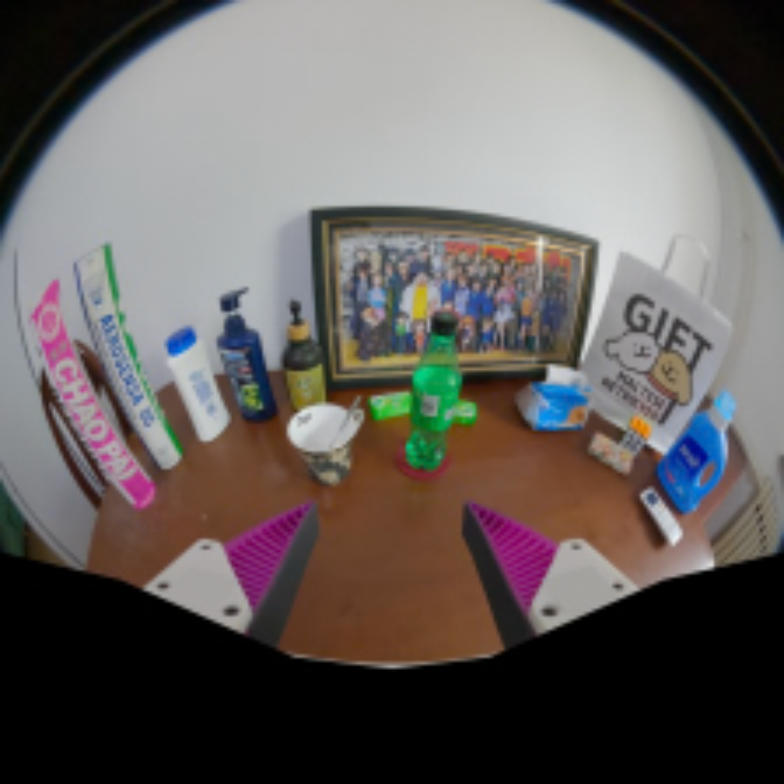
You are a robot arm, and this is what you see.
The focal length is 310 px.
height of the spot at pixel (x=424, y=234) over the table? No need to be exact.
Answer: 30 centimeters
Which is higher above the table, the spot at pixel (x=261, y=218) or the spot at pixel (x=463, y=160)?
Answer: the spot at pixel (x=463, y=160)
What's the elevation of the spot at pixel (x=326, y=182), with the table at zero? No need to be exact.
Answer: 40 centimeters
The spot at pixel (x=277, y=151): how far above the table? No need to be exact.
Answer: 48 centimeters
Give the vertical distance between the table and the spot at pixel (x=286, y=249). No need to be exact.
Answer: 27 centimeters
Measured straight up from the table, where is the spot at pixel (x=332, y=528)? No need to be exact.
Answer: 0 centimeters
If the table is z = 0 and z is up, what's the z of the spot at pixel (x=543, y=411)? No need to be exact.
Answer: 5 centimeters
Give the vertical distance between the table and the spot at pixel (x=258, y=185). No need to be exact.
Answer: 41 centimeters
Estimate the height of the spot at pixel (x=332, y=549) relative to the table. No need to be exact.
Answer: 0 centimeters
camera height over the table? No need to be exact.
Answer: 39 centimeters
